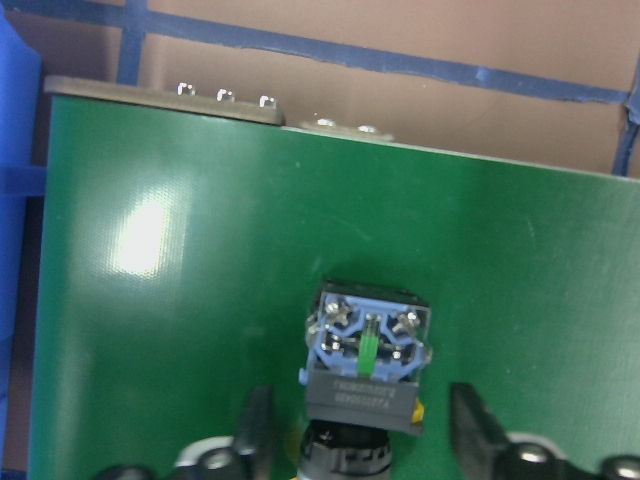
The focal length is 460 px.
1. Which is the more distant of the surface at (310,267) and the surface at (13,317)?
The surface at (13,317), by depth.
2. Could you check if the surface at (311,172) is closer to the camera than 0.1 m? Yes or no?
no
3. Quick one: depth of the surface at (442,301)?
I'd say 0.162 m.
4. Tell me the distance between the surface at (13,317) and the surface at (4,279).
Straight line: 0.023 m.
